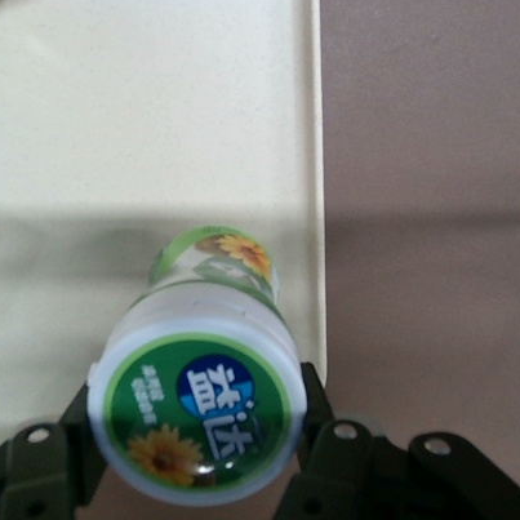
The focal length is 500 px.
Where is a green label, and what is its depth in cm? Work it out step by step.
Pixel: (196, 410)
Opposite edges: (105, 411), (289, 411)
Apparent size = 289 - 105 = 184 px
Actual size: about 4.4 cm
Depth = focal length * actual size / apparent size = 500 * 4.4 / 184 = 12.0 cm
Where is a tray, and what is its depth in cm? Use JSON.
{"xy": [115, 110], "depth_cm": 21.7}
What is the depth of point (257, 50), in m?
0.212
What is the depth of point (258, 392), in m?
0.119
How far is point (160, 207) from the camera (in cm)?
22.4
